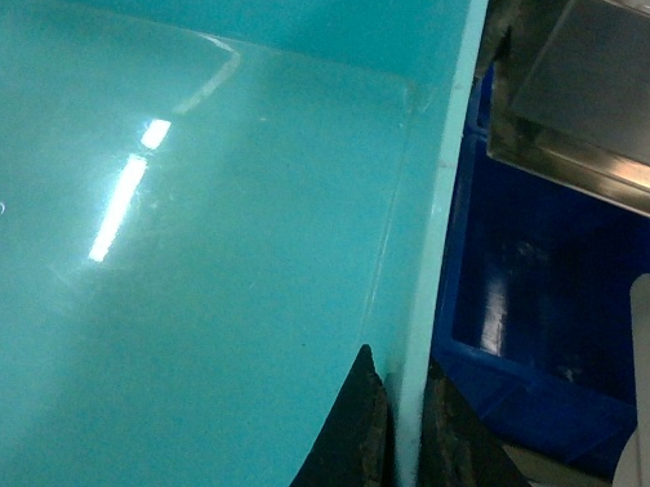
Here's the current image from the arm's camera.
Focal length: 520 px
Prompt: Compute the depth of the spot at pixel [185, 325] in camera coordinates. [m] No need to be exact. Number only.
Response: 0.19

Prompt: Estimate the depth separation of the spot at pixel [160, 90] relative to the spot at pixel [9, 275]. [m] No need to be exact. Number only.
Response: 0.03

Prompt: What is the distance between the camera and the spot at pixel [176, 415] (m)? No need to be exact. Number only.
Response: 0.17

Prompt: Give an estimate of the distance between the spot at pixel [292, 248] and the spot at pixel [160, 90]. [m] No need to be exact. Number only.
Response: 0.09

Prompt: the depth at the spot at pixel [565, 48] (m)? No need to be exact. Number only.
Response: 0.25

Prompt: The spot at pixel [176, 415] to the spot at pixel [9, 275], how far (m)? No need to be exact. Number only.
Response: 0.08

